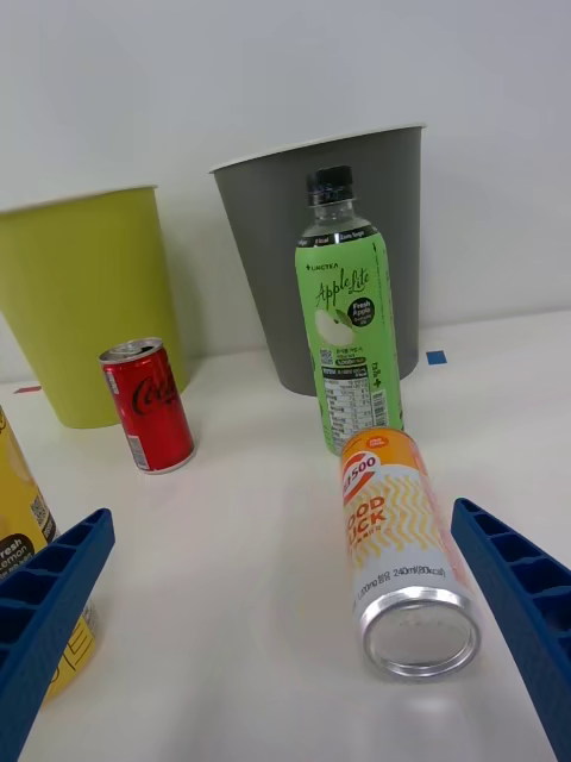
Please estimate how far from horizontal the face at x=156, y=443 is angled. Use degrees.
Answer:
89 deg
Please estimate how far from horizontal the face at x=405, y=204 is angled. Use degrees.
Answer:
84 deg
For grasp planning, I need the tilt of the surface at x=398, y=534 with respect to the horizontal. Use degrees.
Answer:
3 deg
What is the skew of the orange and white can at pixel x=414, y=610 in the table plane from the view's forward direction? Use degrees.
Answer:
7 deg
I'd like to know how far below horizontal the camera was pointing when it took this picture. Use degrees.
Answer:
23 deg
